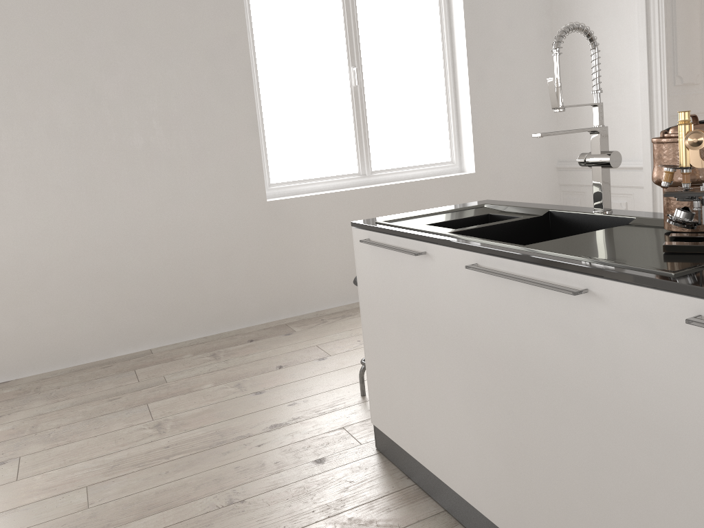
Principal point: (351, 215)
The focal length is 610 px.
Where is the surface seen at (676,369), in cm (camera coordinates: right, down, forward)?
(58, 27, 108)

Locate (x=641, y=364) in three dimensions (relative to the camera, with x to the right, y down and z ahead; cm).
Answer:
(55, 28, 115)

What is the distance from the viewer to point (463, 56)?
4792 millimetres

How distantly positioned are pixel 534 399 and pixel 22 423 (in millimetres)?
2533

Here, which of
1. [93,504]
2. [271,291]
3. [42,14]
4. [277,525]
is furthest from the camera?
[271,291]

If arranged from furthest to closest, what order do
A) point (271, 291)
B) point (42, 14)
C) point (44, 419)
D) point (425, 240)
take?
point (271, 291)
point (42, 14)
point (44, 419)
point (425, 240)

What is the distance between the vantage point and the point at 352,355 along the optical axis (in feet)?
11.1

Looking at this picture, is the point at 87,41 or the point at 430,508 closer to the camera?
the point at 430,508

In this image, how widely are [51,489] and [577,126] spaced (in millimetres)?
4405

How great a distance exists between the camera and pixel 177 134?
3.84 m

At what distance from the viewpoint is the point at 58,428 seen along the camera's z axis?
2.80 m

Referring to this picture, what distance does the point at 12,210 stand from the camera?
11.4 ft

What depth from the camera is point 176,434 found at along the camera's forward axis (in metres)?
2.62

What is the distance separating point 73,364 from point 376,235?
2530 mm

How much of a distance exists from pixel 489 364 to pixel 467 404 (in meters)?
0.19

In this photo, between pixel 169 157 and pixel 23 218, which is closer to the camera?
pixel 23 218

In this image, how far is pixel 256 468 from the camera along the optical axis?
7.49 feet

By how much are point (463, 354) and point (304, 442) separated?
1047mm

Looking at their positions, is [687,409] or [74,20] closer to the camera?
[687,409]

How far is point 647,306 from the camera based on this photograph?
1.12 m

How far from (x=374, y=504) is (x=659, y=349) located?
1222mm

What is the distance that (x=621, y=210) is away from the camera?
189 cm

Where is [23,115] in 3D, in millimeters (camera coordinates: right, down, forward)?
(-1874, -572, 3469)
